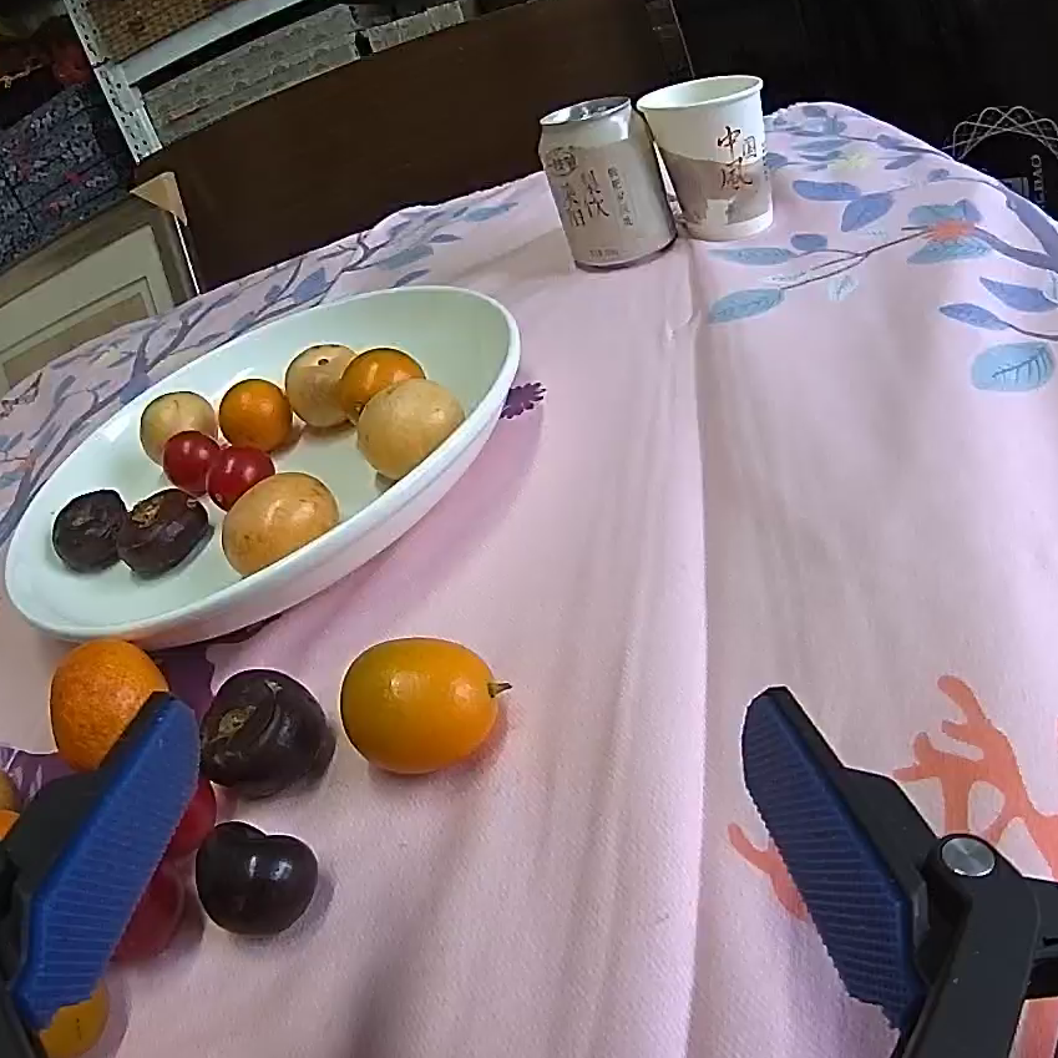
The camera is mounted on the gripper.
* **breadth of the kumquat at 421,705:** 41 mm
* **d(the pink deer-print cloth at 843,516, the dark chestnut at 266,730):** 174 mm
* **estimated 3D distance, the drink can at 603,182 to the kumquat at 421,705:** 313 mm
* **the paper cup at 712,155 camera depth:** 366 mm
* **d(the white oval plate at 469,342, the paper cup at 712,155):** 170 mm
